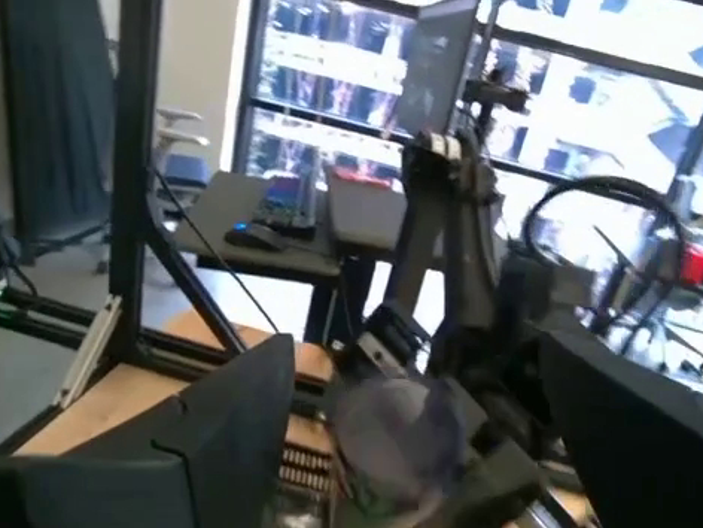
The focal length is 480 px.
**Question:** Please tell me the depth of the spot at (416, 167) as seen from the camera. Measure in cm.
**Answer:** 48.5

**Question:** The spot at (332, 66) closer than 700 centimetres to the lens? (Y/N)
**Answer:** Y

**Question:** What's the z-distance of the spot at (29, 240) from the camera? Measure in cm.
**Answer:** 270.1

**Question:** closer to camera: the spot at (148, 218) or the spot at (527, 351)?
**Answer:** spot at (527, 351)

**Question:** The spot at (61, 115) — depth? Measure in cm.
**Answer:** 267.9

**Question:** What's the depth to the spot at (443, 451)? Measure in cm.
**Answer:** 21.9

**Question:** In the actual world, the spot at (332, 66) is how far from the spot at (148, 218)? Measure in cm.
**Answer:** 304.9

